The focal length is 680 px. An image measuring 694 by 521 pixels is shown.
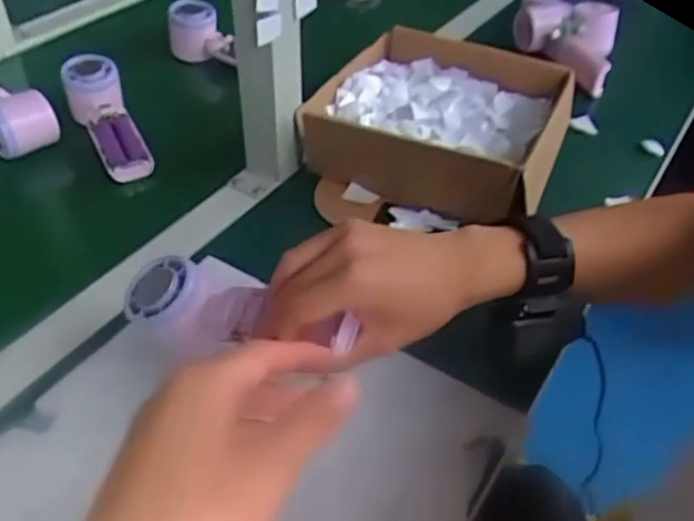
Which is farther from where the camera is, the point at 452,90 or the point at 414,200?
the point at 452,90

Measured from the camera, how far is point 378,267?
0.393 metres

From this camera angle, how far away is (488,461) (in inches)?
17.14

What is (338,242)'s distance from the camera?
0.402m

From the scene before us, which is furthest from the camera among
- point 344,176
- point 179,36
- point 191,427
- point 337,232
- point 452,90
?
point 179,36

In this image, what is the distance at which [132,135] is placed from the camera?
0.667 m

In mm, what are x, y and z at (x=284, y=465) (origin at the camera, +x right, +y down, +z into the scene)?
(-22, 73, 245)

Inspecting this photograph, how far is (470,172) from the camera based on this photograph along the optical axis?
58.4 centimetres

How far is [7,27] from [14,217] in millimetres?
245

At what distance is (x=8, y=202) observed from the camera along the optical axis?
710 mm

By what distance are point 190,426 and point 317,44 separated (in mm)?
958

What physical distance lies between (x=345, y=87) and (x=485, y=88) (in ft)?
0.528

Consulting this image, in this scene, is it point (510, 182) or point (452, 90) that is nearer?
point (510, 182)

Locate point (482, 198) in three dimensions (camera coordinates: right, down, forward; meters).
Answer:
(0.119, -0.054, 0.599)

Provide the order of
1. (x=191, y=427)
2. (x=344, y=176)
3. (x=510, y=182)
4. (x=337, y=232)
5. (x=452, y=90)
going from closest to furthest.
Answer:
(x=191, y=427)
(x=337, y=232)
(x=510, y=182)
(x=344, y=176)
(x=452, y=90)

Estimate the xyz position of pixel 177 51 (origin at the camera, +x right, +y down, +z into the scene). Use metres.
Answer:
(-0.207, -0.255, 0.834)

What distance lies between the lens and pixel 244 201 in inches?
25.25

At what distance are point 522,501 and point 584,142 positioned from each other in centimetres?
41.8

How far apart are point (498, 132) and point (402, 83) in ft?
0.389

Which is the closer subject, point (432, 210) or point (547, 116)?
point (432, 210)

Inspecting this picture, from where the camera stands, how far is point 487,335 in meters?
0.441

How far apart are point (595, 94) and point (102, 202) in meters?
0.591

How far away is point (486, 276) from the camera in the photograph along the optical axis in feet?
1.375
